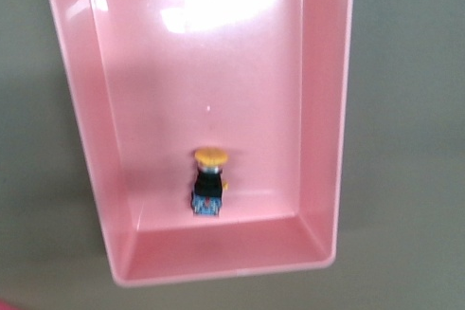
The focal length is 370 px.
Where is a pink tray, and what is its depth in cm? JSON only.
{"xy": [320, 117], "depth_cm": 37.7}
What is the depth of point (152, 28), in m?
0.384
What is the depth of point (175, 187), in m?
0.462
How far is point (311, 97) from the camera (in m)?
0.391
